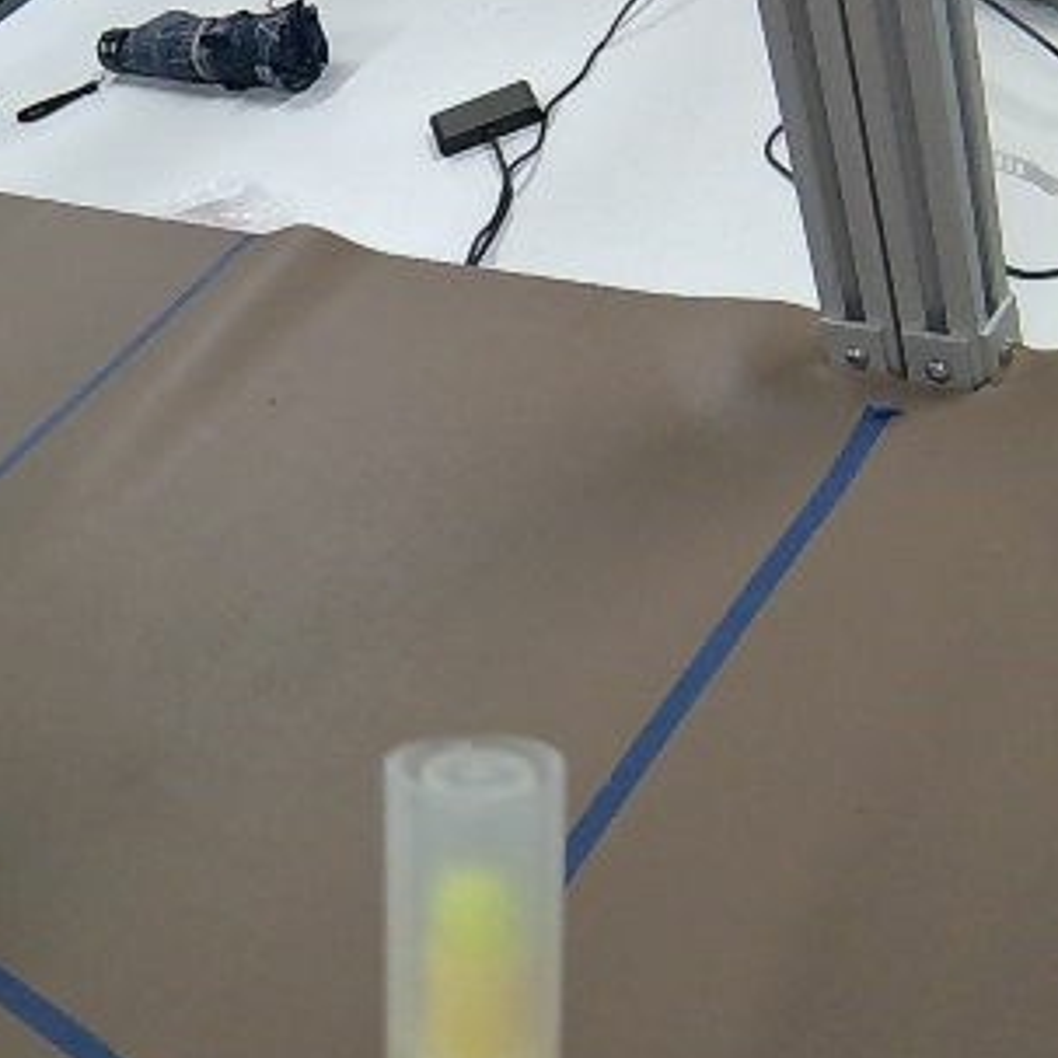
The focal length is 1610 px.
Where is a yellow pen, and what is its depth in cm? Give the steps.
Location: (476, 808)
Edge pixels: (389, 1026), (556, 1026)
Size in the image = 556 - 389 = 167 px
Actual size ~ 1.4 cm
Depth = focal length * actual size / size in the image = 1610 * 1.4 / 167 = 13.5 cm
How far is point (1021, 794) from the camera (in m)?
0.475
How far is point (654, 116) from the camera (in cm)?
104.9
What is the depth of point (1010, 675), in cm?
50.7
